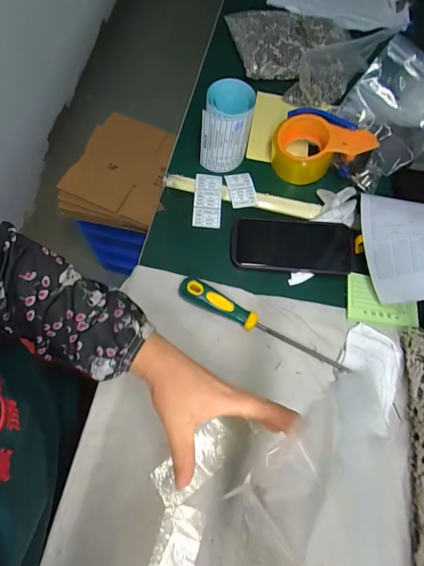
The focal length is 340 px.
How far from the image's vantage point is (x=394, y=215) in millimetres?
447

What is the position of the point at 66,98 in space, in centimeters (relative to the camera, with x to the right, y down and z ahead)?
(-60.1, -75.9, 138.2)

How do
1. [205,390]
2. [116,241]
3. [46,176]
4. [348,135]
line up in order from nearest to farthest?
1. [205,390]
2. [348,135]
3. [116,241]
4. [46,176]

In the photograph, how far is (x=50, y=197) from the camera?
1444 millimetres

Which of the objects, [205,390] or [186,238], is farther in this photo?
[186,238]

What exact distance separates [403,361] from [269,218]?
0.862 ft

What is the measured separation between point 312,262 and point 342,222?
82mm

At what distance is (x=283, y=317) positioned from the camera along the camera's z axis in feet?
1.462

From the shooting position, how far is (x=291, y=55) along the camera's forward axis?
612mm

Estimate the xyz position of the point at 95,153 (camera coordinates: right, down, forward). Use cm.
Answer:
(-29.4, -32.5, 84.6)

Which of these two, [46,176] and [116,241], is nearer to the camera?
[116,241]

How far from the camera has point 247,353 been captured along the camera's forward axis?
43.1 cm

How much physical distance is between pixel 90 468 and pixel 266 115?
62.1cm

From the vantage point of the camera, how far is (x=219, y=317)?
43.5 centimetres

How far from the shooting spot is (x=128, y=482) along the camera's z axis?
370 mm

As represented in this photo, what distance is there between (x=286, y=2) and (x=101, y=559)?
1.022 m

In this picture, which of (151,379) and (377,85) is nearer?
(151,379)

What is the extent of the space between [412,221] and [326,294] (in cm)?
14.1

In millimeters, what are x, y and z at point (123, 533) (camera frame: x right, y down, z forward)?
(-94, 265, 355)

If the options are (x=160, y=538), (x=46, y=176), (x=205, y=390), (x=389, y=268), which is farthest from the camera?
(x=46, y=176)

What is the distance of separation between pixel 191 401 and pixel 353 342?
253 mm

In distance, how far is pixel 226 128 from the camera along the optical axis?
45.4 centimetres

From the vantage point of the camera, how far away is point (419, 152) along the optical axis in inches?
19.82
